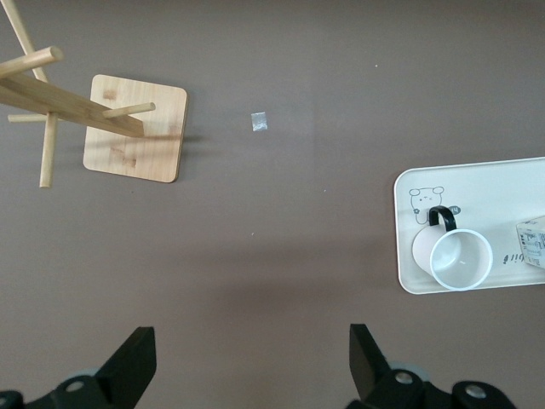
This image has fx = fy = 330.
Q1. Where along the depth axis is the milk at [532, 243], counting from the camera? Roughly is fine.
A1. Roughly 21 inches.

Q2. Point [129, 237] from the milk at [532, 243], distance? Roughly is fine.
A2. 27 inches

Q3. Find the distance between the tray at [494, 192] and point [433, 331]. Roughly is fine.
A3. They're about 11 inches apart.

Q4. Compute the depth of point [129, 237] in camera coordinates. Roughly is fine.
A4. About 23 inches from the camera.

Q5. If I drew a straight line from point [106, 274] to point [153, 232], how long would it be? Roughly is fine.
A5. It comes to 5 inches.

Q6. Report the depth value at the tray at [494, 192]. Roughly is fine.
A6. That's 22 inches.

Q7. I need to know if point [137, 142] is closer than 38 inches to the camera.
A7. yep

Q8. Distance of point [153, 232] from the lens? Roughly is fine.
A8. I'd estimate 23 inches.

